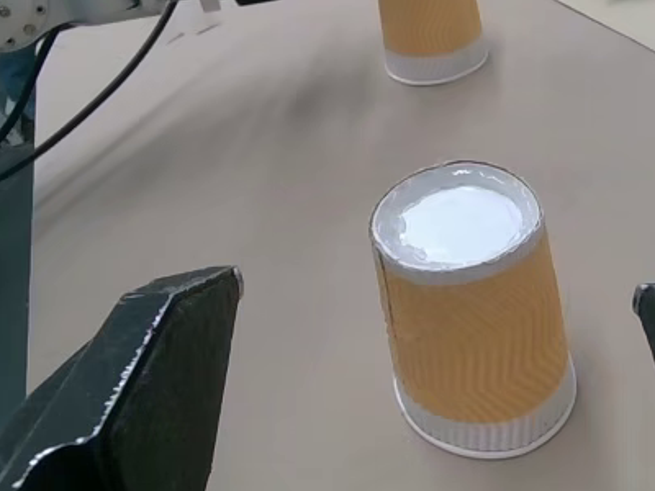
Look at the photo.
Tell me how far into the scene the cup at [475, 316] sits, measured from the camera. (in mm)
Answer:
188 millimeters
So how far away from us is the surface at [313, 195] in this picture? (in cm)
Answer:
37.1 centimeters
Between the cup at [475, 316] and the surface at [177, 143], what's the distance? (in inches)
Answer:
12.5 inches
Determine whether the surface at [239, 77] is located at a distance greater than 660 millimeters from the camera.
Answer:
No
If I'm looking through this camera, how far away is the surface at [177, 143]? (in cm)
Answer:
45.6 centimeters
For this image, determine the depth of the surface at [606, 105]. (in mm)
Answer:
365 millimeters
